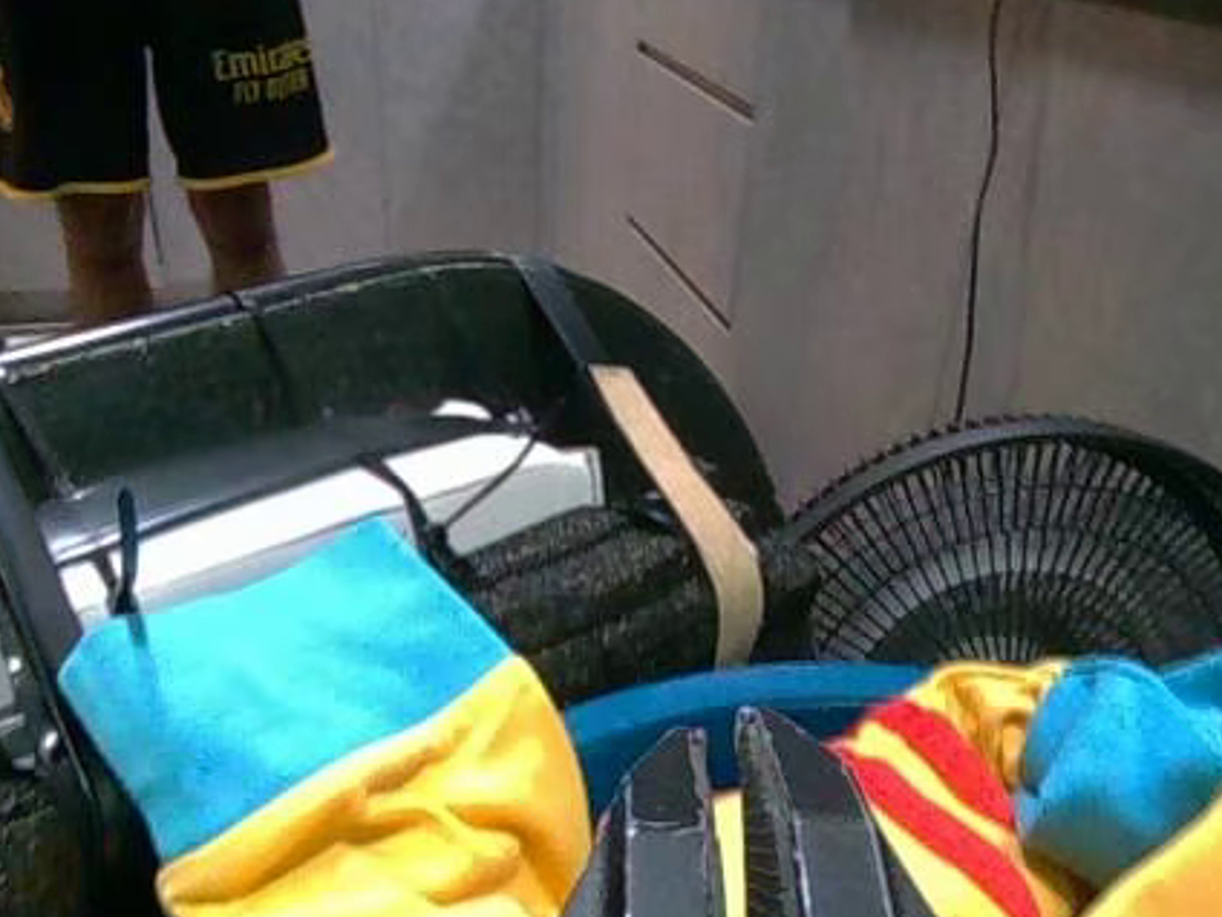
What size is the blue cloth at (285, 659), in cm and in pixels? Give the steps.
Real size ≈ 9.2 cm
Opposite edges: (107, 759), (435, 577)
Size in the image = √((435 − 107)² + (759 − 577)²) = 375 px
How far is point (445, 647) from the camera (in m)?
0.287
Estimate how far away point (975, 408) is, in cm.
92.2
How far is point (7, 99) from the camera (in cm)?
115.8
